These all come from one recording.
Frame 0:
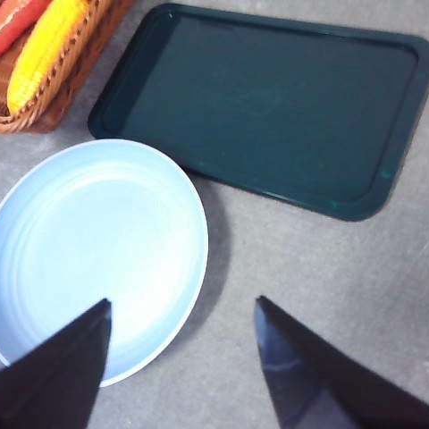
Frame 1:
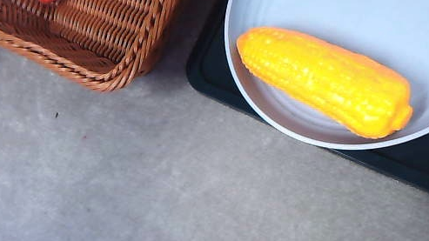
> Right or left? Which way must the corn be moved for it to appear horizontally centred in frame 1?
left
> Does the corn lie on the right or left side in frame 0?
left
